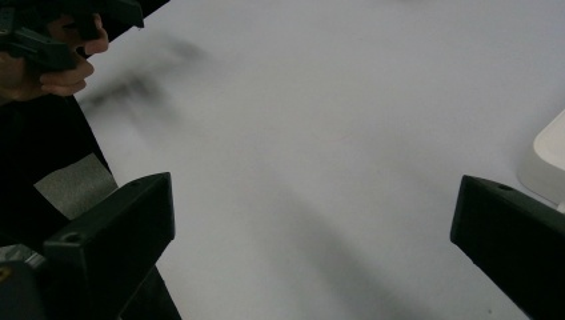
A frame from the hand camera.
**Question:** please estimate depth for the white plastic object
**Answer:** 13.6 centimetres.

